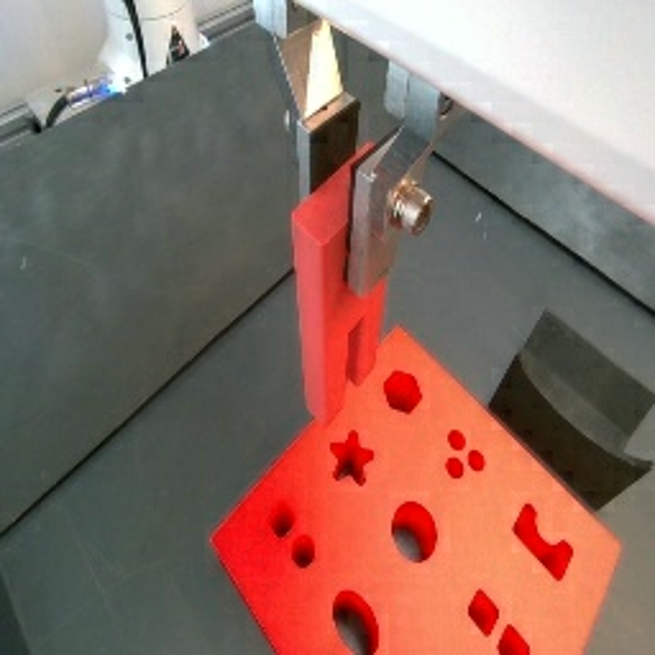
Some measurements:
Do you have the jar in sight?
Nope
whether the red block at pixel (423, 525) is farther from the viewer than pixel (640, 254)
Nope
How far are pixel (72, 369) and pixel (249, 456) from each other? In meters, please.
0.172
